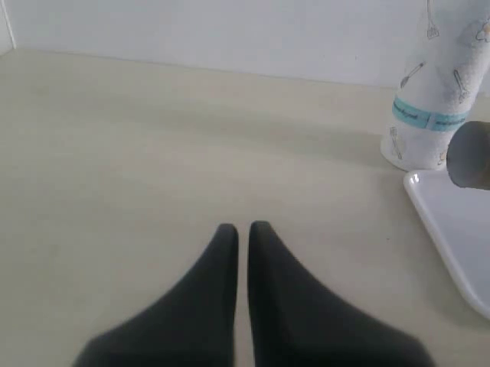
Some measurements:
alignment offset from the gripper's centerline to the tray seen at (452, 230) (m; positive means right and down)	(0.192, 0.108)
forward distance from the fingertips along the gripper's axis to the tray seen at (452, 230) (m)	0.210
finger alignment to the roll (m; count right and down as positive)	(0.204, -0.006)
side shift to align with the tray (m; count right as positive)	0.192
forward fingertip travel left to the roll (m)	0.292
